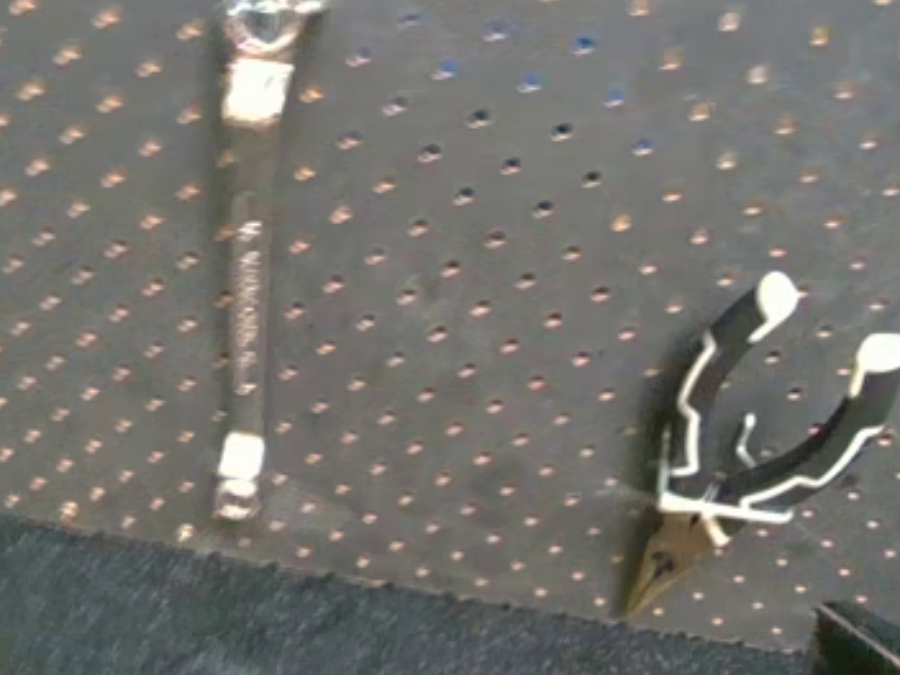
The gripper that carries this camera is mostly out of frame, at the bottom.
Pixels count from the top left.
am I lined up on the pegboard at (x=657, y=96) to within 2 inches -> no
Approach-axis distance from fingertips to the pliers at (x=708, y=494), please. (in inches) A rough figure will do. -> Only counting the approach direction, the pliers at (x=708, y=494) are forward of the fingertip plane by 7 inches.
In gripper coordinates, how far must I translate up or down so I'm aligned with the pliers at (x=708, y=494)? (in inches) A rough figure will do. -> The up/down move of the end effector in its own frame that lines it up with the pliers at (x=708, y=494) is 4 inches down.
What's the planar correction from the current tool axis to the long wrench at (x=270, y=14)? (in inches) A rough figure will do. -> Aiming the tool tip at the long wrench at (x=270, y=14) without moving forward requires 2 inches to the left and 2 inches up.
